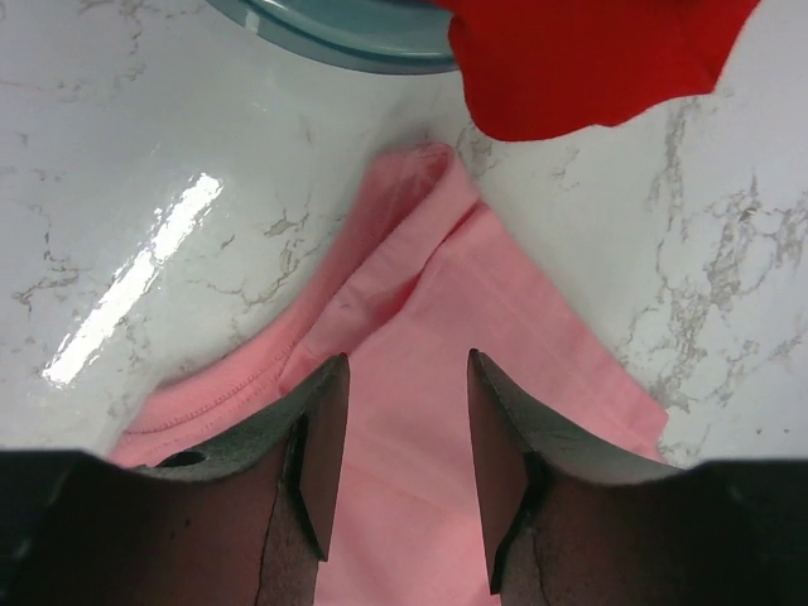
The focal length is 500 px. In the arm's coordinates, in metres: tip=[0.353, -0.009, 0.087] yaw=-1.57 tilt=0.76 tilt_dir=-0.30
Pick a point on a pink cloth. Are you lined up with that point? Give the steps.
Pink cloth: at (424, 280)
Spot straight below the gripper: (372, 332)
Error right in the picture ≈ 0.022 m
Error up in the picture ≈ 0.019 m
Picture right, in the arm's axes = (cos(yaw), sin(yaw)) = (cos(-1.57), sin(-1.57)) = (0.001, -1.000)
Picture up, in the arm's axes = (-sin(yaw), cos(yaw)) = (1.000, 0.001)
Move = error right × picture right + error up × picture up = 0.022 × (0.001, -1.000) + 0.019 × (1.000, 0.001) = (0.019, -0.022) m
New position = tip + move = (0.353, -0.009) + (0.019, -0.022) = (0.372, -0.031) m
Distance to move = √(0.019² + (-0.022)²) = 0.029 m
Lined up (within 0.02 m)? 0.029 ≥ 0.02, so no
